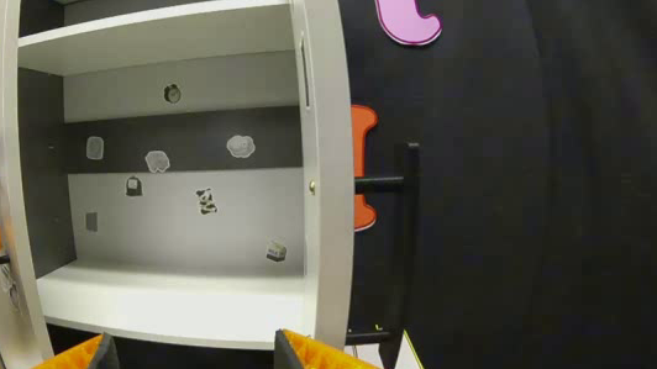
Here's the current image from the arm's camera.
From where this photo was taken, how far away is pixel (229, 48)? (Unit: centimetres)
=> 54.9 cm
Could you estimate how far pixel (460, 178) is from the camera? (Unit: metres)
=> 0.907 m
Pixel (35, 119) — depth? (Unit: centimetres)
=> 51.2 cm
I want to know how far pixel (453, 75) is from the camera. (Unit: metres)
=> 0.888 m
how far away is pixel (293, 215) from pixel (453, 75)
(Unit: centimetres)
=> 55.5 cm
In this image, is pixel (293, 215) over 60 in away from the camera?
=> no
